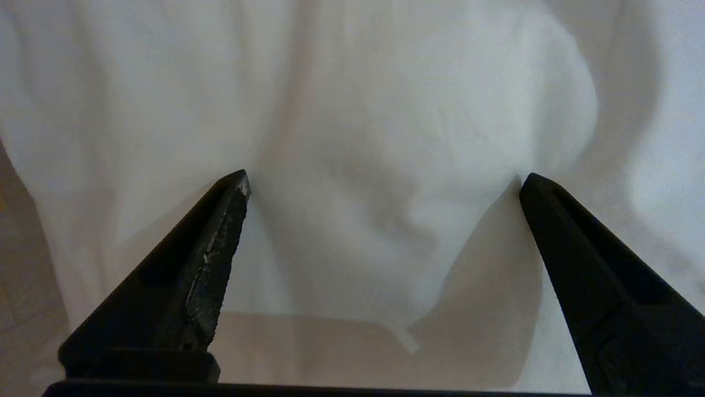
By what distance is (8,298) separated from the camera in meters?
0.559

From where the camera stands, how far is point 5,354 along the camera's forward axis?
0.541m

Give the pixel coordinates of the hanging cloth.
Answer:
(386, 110)
